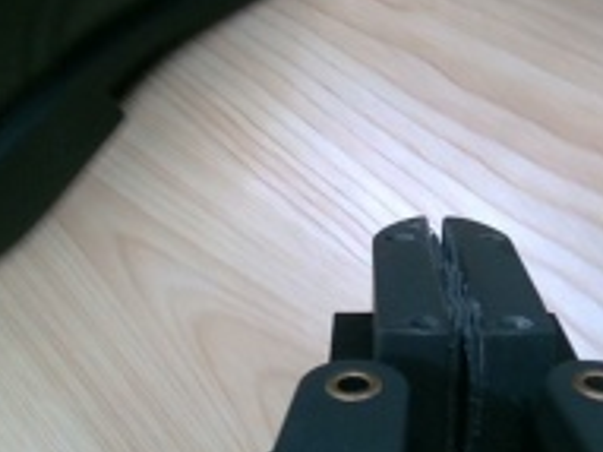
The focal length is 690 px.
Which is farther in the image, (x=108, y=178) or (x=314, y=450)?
(x=108, y=178)

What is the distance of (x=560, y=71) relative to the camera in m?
0.21

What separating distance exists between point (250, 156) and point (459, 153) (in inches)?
2.82

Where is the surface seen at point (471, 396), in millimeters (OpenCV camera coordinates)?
(20, 20, 79)

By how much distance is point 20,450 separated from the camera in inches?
8.34

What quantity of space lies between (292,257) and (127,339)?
0.187ft

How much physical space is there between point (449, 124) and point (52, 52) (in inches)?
5.18

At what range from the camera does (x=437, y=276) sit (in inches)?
3.59

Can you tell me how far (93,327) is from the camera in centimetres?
22.5

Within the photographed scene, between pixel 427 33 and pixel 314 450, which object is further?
pixel 427 33

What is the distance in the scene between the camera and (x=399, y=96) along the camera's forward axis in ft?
0.75

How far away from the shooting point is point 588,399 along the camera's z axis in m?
0.07

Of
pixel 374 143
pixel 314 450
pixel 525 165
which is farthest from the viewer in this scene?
pixel 374 143

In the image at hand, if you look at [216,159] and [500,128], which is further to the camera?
[216,159]

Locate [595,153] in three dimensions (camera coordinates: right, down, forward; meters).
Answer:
(0.086, -0.021, 0.192)

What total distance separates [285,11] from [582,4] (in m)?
0.11

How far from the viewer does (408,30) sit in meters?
0.24

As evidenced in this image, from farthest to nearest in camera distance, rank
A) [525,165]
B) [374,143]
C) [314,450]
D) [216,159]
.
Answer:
1. [216,159]
2. [374,143]
3. [525,165]
4. [314,450]

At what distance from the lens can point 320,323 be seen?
0.20 m

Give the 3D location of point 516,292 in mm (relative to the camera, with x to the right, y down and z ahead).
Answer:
(27, 8, 84)

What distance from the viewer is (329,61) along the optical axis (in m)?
0.25

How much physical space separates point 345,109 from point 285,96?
2.5 cm

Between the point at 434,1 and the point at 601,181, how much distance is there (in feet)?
0.32
